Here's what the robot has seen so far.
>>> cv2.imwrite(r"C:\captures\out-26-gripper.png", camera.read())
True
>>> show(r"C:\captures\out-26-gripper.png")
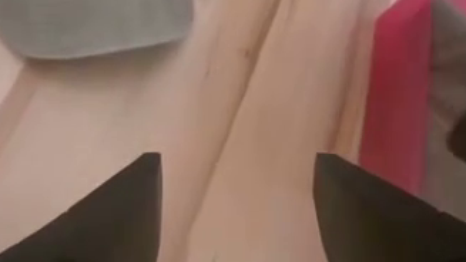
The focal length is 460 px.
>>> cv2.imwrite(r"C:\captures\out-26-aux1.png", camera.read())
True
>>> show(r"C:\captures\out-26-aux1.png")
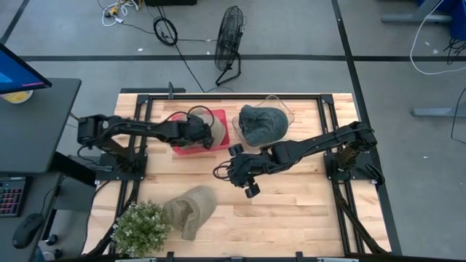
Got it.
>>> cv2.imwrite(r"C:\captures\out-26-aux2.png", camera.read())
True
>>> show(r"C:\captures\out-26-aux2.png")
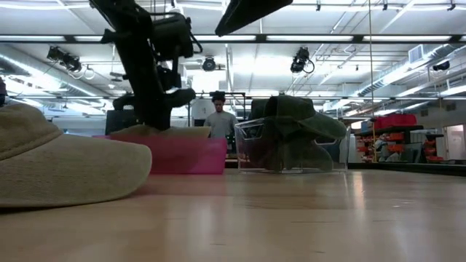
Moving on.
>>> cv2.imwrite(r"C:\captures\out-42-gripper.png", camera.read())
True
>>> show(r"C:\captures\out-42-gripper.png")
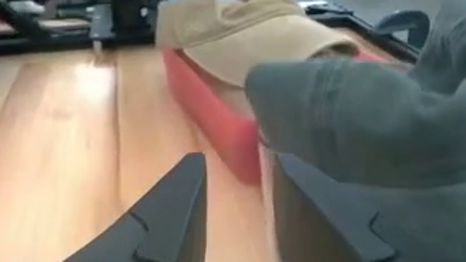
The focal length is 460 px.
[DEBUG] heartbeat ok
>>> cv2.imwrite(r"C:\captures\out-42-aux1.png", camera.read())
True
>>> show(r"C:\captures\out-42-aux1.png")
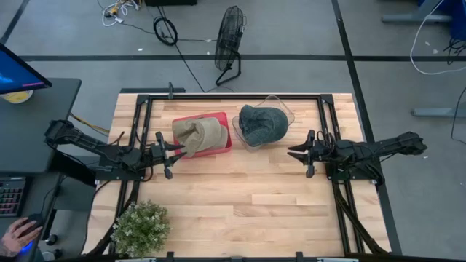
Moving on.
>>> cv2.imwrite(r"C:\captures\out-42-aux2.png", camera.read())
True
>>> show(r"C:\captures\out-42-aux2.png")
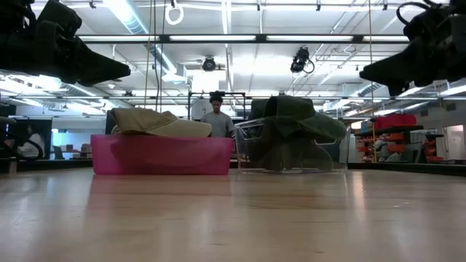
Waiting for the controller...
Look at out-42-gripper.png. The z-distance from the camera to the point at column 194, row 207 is 3.1 inches.
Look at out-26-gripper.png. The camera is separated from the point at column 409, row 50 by 13.4 inches.
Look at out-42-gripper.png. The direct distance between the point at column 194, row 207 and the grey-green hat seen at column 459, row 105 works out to 6.3 inches.
